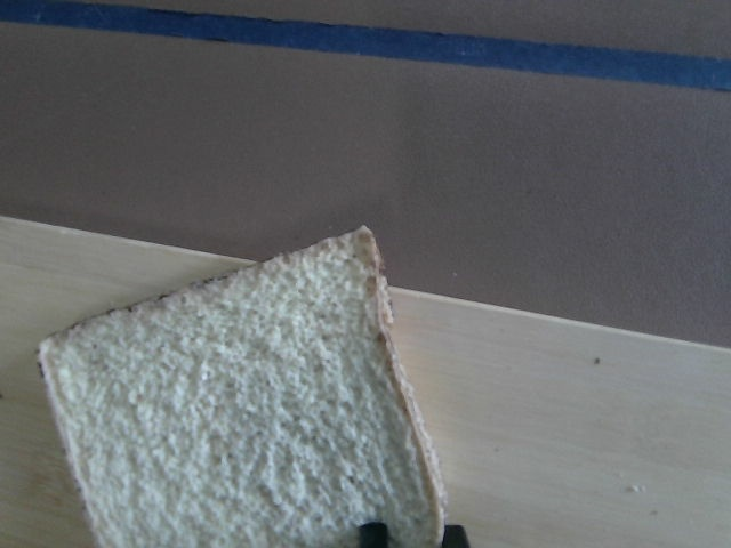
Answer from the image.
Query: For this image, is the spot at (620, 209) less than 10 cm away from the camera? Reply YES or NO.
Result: NO
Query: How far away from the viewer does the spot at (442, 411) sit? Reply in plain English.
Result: Looks like 15.9 cm.
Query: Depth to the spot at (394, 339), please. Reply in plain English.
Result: Roughly 16.4 cm.
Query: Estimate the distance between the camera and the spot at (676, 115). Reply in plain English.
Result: It's 16.7 cm away.
